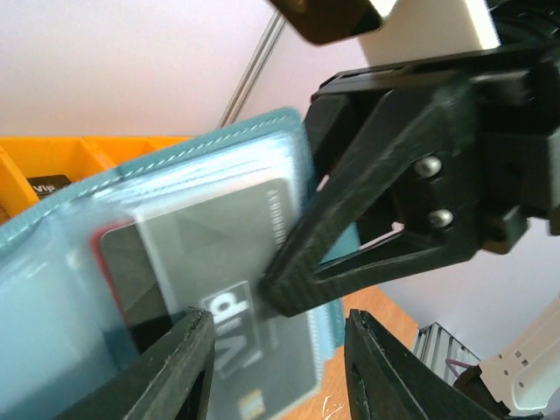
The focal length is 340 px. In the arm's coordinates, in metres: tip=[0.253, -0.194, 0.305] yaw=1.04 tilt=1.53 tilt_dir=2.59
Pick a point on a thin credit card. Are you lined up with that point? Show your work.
Thin credit card: pixel (211, 248)
Where the gripper would land if lowered vertically: (236, 383)
Error right in the image ≈ -0.026 m
Error up in the image ≈ 0.011 m
Image right, in the arm's axes = (cos(yaw), sin(yaw)) = (cos(1.04), sin(1.04)) = (0.506, 0.862)
Image up, in the arm's axes = (-sin(yaw), cos(yaw)) = (-0.862, 0.506)
Move = error right × image right + error up × image up = -0.026 × (0.506, 0.862) + 0.011 × (-0.862, 0.506) = (-0.023, -0.017) m
Goal = tip + move = (0.253, -0.194) + (-0.023, -0.017) = (0.230, -0.211) m
Distance to move = √((-0.023)² + (-0.017)²) = 0.029 m
Lined up (within 0.02 m)? 0.029 ≥ 0.02, so no
